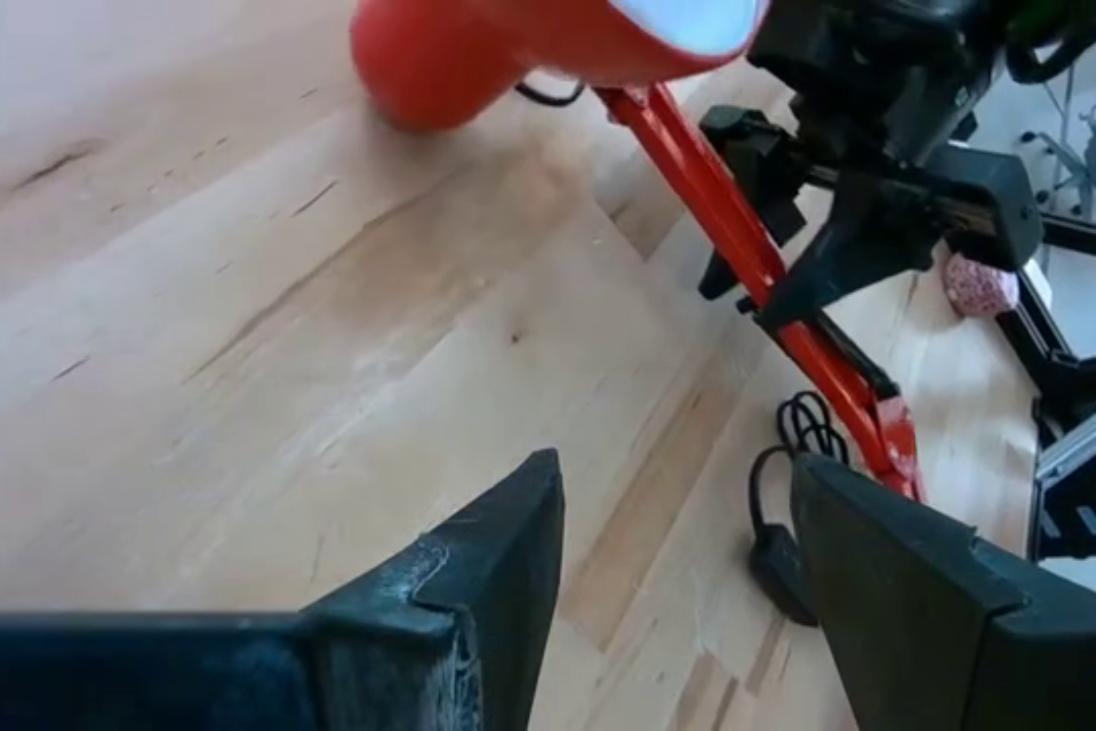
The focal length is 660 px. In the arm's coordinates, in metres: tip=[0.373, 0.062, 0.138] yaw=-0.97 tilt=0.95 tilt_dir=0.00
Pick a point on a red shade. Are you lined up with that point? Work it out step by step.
Red shade: at (482, 49)
Where the gripper would land if lowered straight down: (383, 559)
Offset right in the picture ≈ -0.014 m, after correcting for the viewing angle (in raw pixels, the point is right of the landing spot)
Offset up in the picture ≈ 0.154 m
Picture right, in the arm's axes = (cos(yaw), sin(yaw)) = (cos(-0.97), sin(-0.97)) = (0.565, -0.825)
Picture up, in the arm's axes = (-sin(yaw), cos(yaw)) = (0.825, 0.565)
Move = offset right · picture right + offset up · picture up = -0.014 · (0.565, -0.825) + 0.154 · (0.825, 0.565) = (0.119, 0.099) m
Target = tip + move = (0.373, 0.062) + (0.119, 0.099) = (0.492, 0.161) m
Length of the move = √(0.119² + 0.099²) = 0.155 m
Lined up (within 0.02 m)? 0.155 ≥ 0.02, so no
